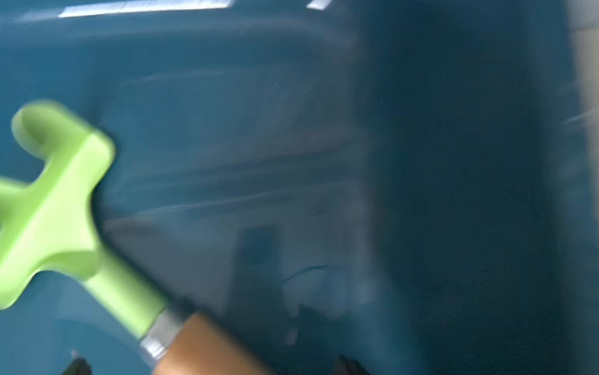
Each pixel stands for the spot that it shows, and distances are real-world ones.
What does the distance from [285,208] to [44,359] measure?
115 mm

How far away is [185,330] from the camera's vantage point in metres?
0.125

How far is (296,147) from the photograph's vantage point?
0.146 meters

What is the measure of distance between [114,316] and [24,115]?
9.0cm

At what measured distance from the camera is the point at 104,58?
14.4 cm

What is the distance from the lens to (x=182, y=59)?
14.6cm

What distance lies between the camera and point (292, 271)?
144 millimetres

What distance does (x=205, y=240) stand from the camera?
0.466 feet

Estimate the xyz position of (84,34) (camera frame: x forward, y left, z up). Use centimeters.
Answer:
(14.4, 9.5, 6.4)

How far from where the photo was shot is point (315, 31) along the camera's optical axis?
14.8 centimetres

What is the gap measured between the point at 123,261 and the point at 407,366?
11.2 centimetres

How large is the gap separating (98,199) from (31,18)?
0.085 metres

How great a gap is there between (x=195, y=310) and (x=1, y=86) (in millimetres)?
129

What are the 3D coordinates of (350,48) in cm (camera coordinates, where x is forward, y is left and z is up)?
(14.7, -1.8, 4.9)

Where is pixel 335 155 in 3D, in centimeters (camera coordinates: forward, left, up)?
(14.7, -1.2, 1.2)

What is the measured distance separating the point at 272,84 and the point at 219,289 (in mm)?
78

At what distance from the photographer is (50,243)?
0.429 ft

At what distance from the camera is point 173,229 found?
0.464 ft
